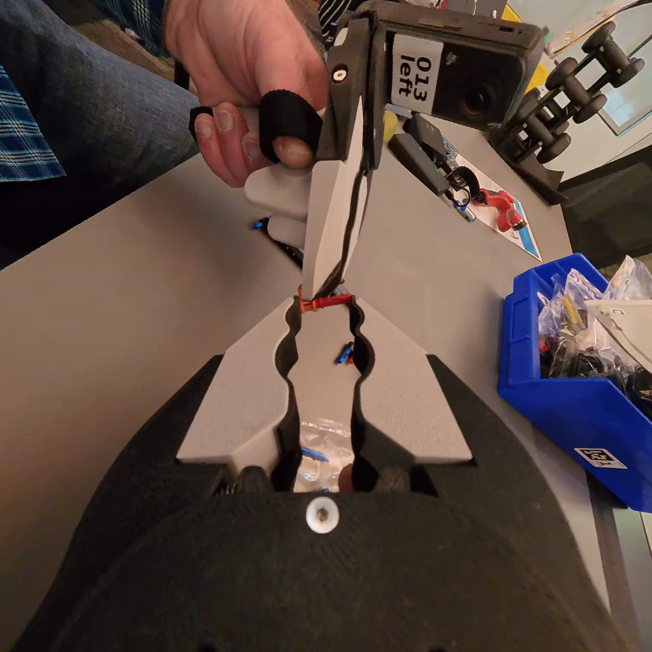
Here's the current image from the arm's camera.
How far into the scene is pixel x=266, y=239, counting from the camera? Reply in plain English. Pixel x=266, y=239 sits about 253 millimetres away.
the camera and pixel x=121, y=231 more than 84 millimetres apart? Yes.
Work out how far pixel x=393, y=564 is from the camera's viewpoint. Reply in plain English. Pixel x=393, y=564 sits about 44 millimetres away.
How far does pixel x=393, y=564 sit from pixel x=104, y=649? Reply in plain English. Somewhere around 41 millimetres.
